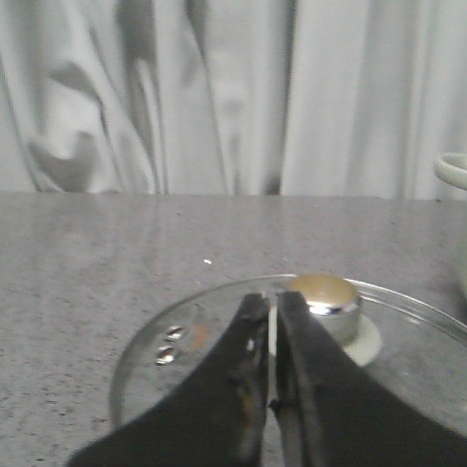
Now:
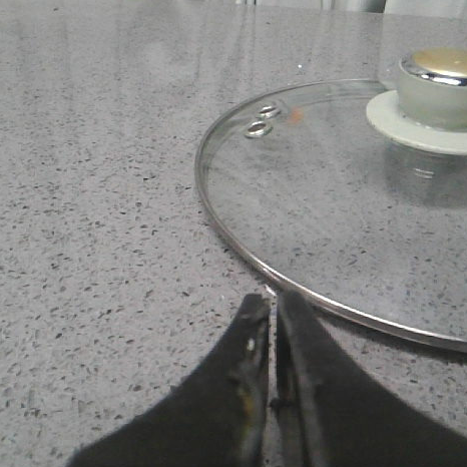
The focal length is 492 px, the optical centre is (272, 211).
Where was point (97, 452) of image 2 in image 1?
on the gripper
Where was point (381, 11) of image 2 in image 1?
[278, 193]
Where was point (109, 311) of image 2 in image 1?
out of view
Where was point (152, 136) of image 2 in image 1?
[67, 362]
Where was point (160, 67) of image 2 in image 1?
[77, 276]
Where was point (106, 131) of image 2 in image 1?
[21, 362]
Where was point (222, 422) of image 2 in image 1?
on the gripper
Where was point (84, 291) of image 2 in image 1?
out of view
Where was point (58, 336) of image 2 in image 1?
out of view
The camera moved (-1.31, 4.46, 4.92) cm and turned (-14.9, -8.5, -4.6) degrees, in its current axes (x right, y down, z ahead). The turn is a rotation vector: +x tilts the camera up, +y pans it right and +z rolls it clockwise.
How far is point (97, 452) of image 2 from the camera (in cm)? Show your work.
Same point in image 1: it moves with the camera, so can't triangulate
Depth by eye: about 5.7 cm
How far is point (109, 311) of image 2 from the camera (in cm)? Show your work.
Same point in image 1: out of view, so can't triangulate
Depth by eye: about 17.6 cm
